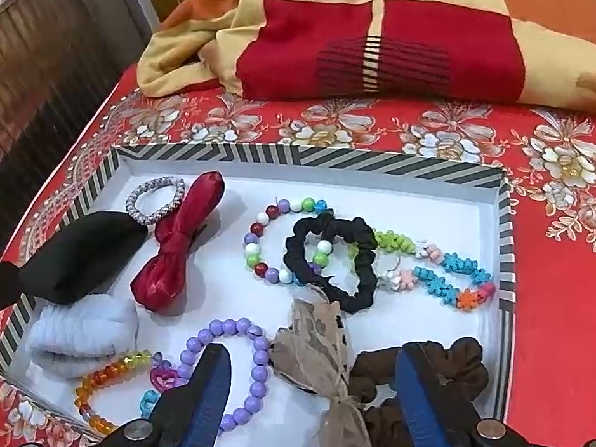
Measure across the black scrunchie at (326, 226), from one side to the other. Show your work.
Physical size ≈ 5.0 cm
Edges: (316, 287), (363, 221)
Size in the image = √((363 − 316)² + (287 − 221)²) = 81 px
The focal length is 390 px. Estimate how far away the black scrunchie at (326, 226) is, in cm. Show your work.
Depth = focal length × physical size / size in the image = 390 × 5.0 / 81 = 24.1 cm
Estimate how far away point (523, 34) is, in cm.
28.8
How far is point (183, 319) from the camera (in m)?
0.251
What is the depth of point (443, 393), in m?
0.090
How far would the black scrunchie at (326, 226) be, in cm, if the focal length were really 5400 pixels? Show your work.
Depth = focal length × physical size / size in the image = 5400 × 5.0 / 81 = 333.3 cm
